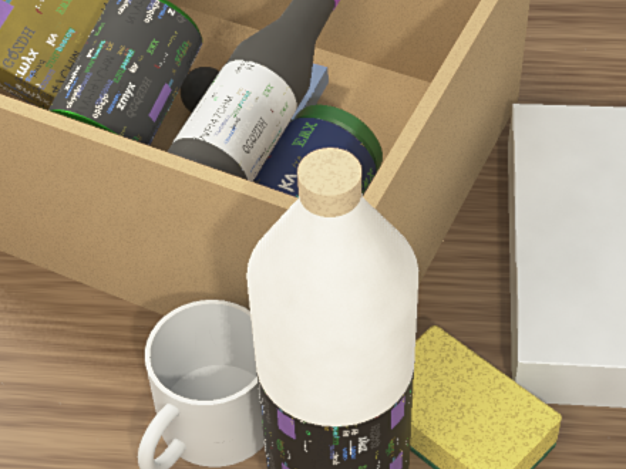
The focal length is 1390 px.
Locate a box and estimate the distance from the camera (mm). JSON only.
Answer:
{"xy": [623, 260], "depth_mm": 948}

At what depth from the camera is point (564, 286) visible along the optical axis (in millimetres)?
935

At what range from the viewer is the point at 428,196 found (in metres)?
0.939

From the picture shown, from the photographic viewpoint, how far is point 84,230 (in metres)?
0.952

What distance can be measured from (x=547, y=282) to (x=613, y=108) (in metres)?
0.172

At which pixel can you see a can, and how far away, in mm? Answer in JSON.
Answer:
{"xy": [130, 66], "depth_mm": 947}

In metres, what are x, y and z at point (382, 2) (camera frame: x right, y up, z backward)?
(0.054, 0.181, -1.081)

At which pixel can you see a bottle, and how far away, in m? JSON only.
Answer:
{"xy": [261, 85], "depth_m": 0.950}

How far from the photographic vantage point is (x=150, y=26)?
0.957 meters

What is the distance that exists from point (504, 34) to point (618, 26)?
0.213 m

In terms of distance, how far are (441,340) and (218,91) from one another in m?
0.226

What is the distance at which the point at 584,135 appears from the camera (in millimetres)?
1021

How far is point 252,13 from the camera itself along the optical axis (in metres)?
1.157

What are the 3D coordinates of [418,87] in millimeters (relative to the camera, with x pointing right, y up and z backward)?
(85, 118, -1120)

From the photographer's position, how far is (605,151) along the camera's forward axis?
101.1cm

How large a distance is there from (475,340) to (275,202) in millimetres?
215

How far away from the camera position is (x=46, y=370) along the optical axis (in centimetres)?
96.1
